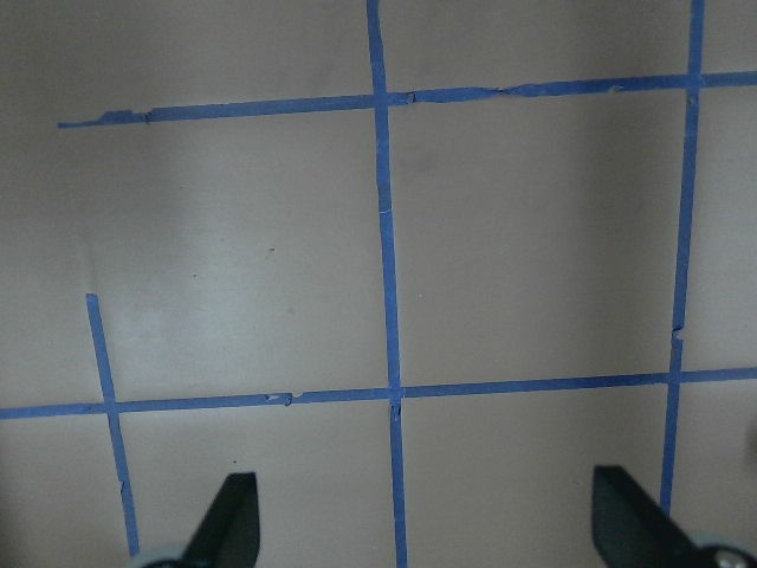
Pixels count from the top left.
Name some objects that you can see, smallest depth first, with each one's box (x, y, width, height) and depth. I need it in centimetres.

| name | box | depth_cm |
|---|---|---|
| blue tape | [701, 71, 56, 17] | 41.6 |
| blue tape | [405, 75, 282, 28] | 41.8 |
| blue tape | [660, 0, 44, 514] | 41.9 |
| blue tape | [367, 0, 40, 568] | 42.0 |
| blue tape | [58, 95, 316, 34] | 42.2 |
| blue tape | [681, 367, 76, 16] | 46.9 |
| blue tape | [0, 404, 106, 16] | 47.8 |

